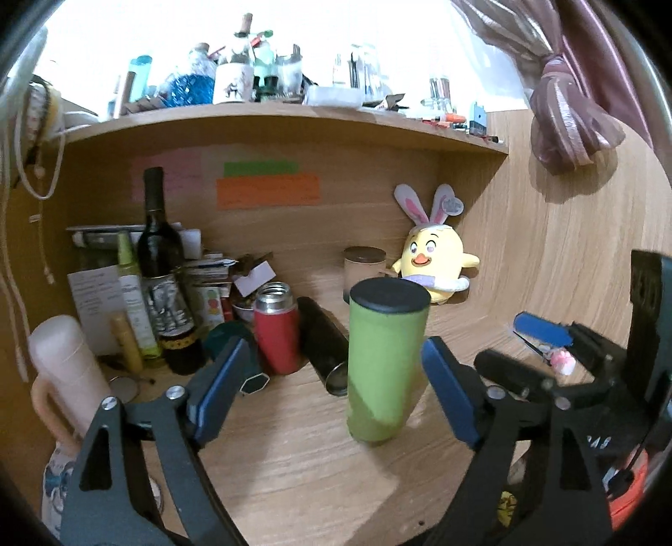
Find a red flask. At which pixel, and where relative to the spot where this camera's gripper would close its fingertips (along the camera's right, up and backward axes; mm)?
[277, 332], offset (-75, -41, -193)

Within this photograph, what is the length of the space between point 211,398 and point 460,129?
470 mm

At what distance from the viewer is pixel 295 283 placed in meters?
0.568

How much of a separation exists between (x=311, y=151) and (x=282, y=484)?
54.2cm

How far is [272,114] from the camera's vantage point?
0.797 feet

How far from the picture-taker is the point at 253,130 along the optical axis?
1.061 feet

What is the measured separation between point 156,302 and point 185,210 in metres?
0.226

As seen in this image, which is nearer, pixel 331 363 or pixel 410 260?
pixel 331 363

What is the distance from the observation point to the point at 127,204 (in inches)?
14.61

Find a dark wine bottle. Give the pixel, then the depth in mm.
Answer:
(162, 269), 274 mm

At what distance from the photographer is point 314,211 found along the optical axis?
1.737 ft

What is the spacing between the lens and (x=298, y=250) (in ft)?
1.793

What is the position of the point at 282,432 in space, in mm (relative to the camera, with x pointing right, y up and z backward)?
(-63, -187, -258)

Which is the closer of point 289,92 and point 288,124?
point 288,124

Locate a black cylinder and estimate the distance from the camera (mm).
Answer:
(326, 351), 332 mm

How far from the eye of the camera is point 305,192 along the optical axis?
507 millimetres

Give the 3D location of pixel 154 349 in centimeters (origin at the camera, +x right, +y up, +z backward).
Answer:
(-28.6, -11.9, -32.2)

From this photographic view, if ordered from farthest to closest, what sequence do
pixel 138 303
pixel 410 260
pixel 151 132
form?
pixel 410 260
pixel 138 303
pixel 151 132

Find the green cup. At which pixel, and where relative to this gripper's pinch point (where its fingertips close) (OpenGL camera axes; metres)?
(384,361), offset (0.039, -0.034, -0.061)

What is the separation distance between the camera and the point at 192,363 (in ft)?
1.091

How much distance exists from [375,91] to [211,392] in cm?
57.4

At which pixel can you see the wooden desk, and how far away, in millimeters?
[294, 475], 204 millimeters
